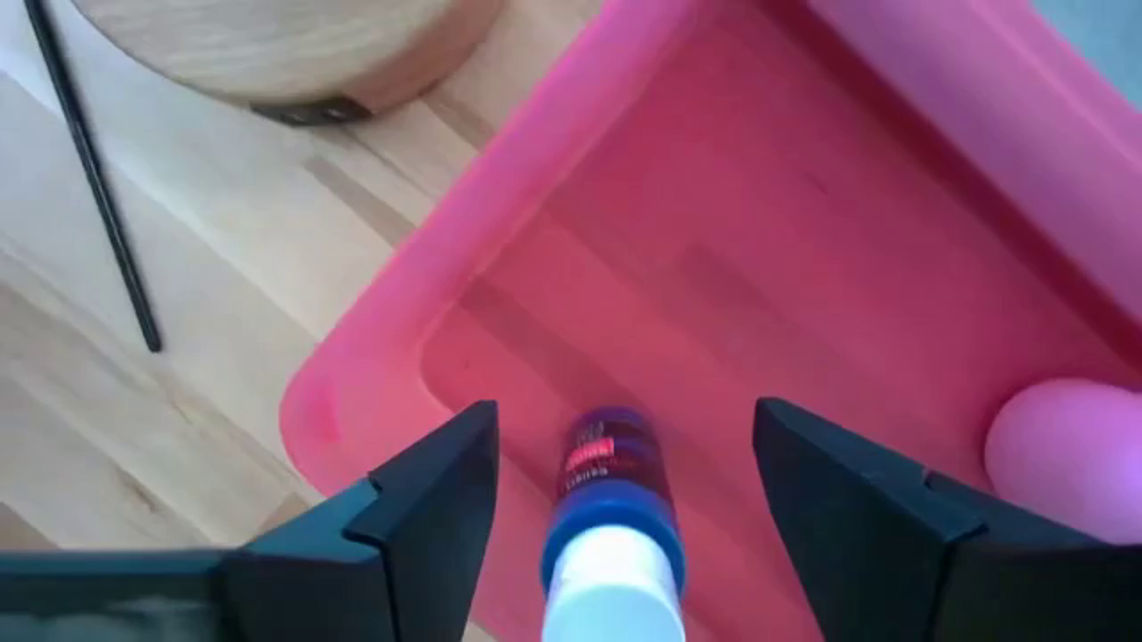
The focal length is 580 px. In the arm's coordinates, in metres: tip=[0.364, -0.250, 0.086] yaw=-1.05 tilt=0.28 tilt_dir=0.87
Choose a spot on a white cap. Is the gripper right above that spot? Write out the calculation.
White cap: pixel (612, 596)
Where the gripper would land: (639, 348)
Offset right in the image ≈ -0.005 m
Offset up in the image ≈ -0.032 m
Image right, in the arm's axes = (cos(yaw), sin(yaw)) = (cos(-1.05), sin(-1.05)) = (0.498, -0.867)
Image up, in the arm's axes = (-sin(yaw), cos(yaw)) = (0.867, 0.498)
Move = offset right · image right + offset up · image up = -0.005 · (0.498, -0.867) + (-0.032) · (0.867, 0.498) = (-0.030, -0.012) m
New position = tip + move = (0.364, -0.250) + (-0.030, -0.012) = (0.334, -0.262) m
Length of the move = √((-0.030)² + (-0.012)²) = 0.032 m
Lined up (within 0.02 m)? 0.032 ≥ 0.02, so no
